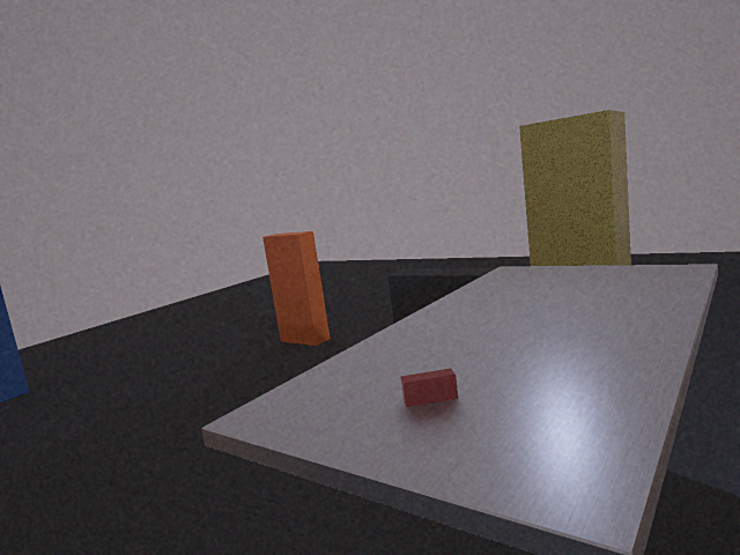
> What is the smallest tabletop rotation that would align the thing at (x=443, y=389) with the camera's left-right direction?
roughly 5°
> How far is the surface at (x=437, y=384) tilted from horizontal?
roughly 89°
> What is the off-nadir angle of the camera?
roughly 79°
